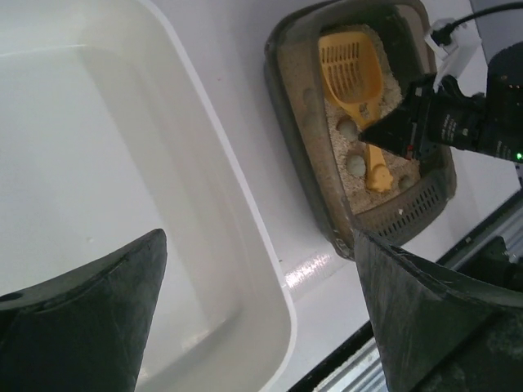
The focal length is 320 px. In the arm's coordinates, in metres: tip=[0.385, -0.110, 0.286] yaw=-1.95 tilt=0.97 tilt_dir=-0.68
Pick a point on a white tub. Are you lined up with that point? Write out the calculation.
White tub: at (117, 153)
Spot straight below the gripper: (174, 217)
Offset right in the image ≈ -0.067 m
Offset up in the image ≈ 0.076 m
Image right, in the arm's axes = (cos(yaw), sin(yaw)) = (cos(-1.95), sin(-1.95)) = (-0.370, -0.929)
Image up, in the arm's axes = (-sin(yaw), cos(yaw)) = (0.929, -0.370)
Move = offset right * image right + offset up * image up = -0.067 * (-0.370, -0.929) + 0.076 * (0.929, -0.370) = (0.095, 0.034) m
Target = tip + move = (0.385, -0.110) + (0.095, 0.034) = (0.480, -0.076) m
Length of the move = sqrt(0.095^2 + 0.034^2) = 0.101 m
Lined up (within 0.02 m)? 0.101 >= 0.02, so no
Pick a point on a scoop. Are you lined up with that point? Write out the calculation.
Scoop: at (353, 77)
Spot straight below the gripper: (174, 217)
Offset right in the image ≈ 0.273 m
Offset up in the image ≈ 0.217 m
Image right, in the arm's axes = (cos(yaw), sin(yaw)) = (cos(-1.95), sin(-1.95)) = (-0.370, -0.929)
Image up, in the arm's axes = (-sin(yaw), cos(yaw)) = (0.929, -0.370)
Move = offset right * image right + offset up * image up = 0.273 * (-0.370, -0.929) + 0.217 * (0.929, -0.370) = (0.101, -0.334) m
Target = tip + move = (0.385, -0.110) + (0.101, -0.334) = (0.486, -0.444) m
Length of the move = sqrt(0.101^2 + (-0.334)^2) = 0.349 m
Lined up (within 0.02 m)? 0.349 >= 0.02, so no
